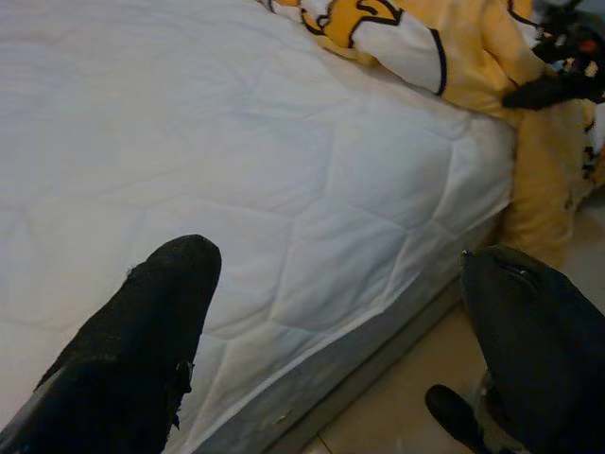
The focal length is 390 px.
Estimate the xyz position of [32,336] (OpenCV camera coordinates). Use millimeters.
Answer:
(-198, 77, 283)

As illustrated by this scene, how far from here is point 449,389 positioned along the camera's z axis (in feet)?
2.680

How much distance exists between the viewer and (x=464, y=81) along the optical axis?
0.380 m

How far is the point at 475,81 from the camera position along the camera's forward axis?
37.9 centimetres

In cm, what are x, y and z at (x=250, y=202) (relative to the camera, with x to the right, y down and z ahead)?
(-4.7, -2.3, 34.1)

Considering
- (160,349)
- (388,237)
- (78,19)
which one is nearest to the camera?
(160,349)

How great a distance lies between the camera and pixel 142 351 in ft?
0.206

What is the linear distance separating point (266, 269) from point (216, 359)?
0.080 metres

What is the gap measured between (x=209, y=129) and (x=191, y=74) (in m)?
0.095

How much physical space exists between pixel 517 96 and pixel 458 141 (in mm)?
67

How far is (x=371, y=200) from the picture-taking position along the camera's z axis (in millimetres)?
358

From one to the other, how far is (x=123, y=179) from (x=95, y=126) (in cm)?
8.7

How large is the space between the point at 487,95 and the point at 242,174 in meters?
0.256

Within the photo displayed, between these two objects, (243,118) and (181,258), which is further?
(243,118)

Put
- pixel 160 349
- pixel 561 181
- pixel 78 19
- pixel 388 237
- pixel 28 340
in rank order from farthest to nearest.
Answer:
pixel 78 19, pixel 561 181, pixel 388 237, pixel 28 340, pixel 160 349

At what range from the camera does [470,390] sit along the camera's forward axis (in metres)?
0.822

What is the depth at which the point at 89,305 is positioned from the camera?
295 mm

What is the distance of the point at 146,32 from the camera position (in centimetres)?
48.9

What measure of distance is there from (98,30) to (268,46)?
0.236m

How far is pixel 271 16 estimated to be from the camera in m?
0.479

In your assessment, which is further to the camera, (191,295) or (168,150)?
(168,150)

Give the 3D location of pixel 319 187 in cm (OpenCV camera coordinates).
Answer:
(1.4, -3.8, 35.1)

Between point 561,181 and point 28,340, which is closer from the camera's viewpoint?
point 28,340
